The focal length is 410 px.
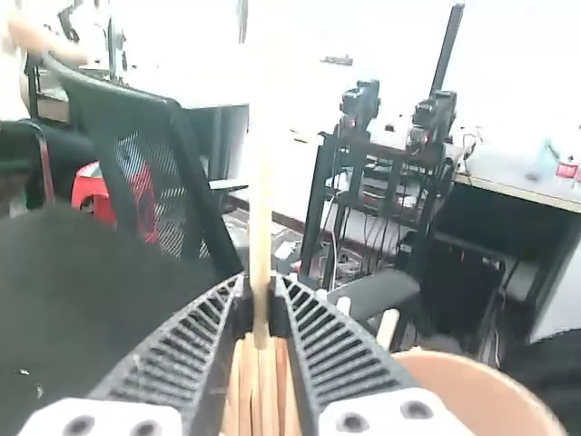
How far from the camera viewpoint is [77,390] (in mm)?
363

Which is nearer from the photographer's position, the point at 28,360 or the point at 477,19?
the point at 28,360

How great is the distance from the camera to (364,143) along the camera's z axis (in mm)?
1229

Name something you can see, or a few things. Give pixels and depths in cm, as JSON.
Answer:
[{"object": "chopstick", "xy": [260, 273], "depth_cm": 12.7}]

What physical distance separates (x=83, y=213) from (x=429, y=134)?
0.902 meters

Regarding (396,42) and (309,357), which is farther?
(396,42)

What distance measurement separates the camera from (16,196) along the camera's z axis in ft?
5.333

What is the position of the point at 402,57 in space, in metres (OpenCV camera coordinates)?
(0.455, -0.604, 1.614)

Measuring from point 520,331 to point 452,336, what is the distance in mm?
255

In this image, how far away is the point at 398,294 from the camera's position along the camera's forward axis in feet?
2.206

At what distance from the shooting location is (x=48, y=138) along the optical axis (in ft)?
5.191

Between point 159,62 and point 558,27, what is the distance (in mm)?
1779

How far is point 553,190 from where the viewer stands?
52.84 inches

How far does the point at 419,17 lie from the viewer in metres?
1.546

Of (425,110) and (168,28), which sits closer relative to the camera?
(425,110)

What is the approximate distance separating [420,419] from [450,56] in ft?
5.349

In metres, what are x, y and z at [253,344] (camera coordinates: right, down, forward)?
(-0.011, 0.044, 0.139)

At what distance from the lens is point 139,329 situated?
439 mm
